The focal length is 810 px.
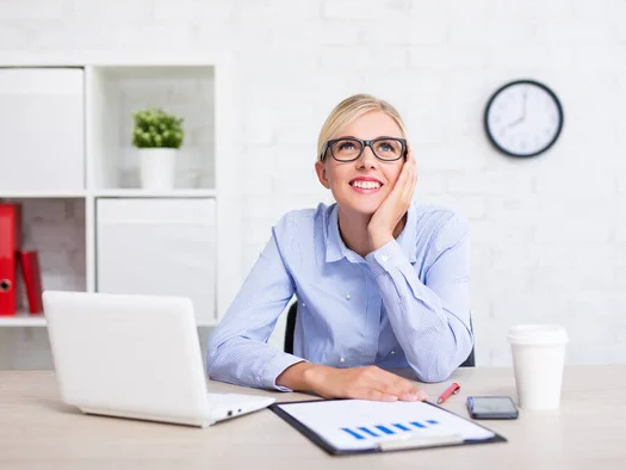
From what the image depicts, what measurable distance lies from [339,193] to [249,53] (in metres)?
1.38

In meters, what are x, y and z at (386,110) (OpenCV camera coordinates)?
(0.16, -0.27, 1.77)

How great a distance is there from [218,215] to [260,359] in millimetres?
1192

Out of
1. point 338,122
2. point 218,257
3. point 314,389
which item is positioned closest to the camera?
point 314,389

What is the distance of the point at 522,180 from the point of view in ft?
9.74

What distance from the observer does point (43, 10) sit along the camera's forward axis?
2.95 meters

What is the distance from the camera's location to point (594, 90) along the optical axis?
9.74 feet

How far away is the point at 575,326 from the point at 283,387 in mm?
1862

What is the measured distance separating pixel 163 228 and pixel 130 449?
5.42 feet

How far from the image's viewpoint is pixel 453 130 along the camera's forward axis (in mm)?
2960

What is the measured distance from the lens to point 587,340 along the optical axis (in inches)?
118

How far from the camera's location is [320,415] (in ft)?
3.89

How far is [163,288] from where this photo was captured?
8.67 feet

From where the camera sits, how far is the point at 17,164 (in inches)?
104

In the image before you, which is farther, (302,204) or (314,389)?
(302,204)

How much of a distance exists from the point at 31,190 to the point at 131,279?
437 millimetres

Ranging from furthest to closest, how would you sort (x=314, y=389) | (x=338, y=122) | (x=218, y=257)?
1. (x=218, y=257)
2. (x=338, y=122)
3. (x=314, y=389)

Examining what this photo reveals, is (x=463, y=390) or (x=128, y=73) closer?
(x=463, y=390)

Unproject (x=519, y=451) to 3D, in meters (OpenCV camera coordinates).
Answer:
(0.26, 0.27, 1.01)

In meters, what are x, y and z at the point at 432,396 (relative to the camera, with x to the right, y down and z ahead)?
(0.20, 0.27, 1.36)

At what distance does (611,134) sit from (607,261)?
1.53 ft

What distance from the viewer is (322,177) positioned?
1.82 meters
